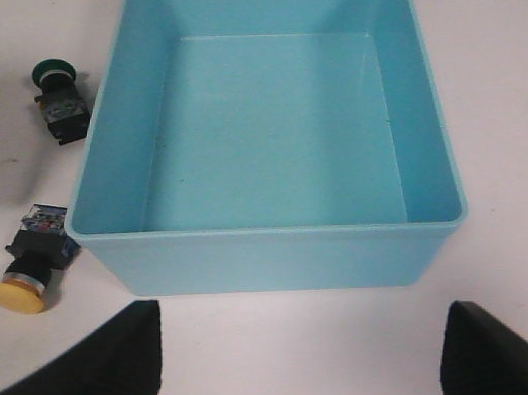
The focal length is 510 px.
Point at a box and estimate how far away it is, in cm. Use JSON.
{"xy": [268, 154], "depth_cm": 45.8}
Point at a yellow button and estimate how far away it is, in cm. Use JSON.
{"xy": [20, 298], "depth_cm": 36.4}
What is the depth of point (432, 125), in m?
0.356
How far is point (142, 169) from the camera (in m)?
0.428
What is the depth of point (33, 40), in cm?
54.6
